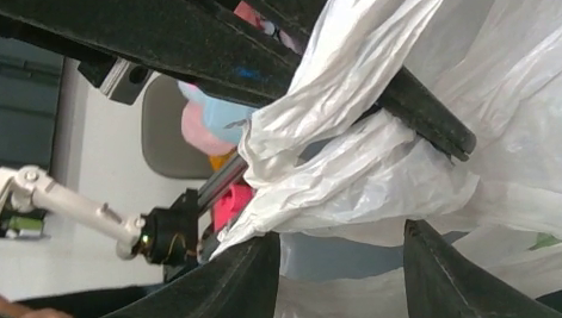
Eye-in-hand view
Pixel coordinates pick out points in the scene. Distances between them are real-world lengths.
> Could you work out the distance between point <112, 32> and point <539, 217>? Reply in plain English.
roughly 10.0 centimetres
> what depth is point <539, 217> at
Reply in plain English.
It's 11.6 centimetres away.
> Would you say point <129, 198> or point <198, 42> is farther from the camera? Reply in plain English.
Point <129, 198>, I'd say.
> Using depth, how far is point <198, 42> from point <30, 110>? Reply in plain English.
Close to 227.7 centimetres.
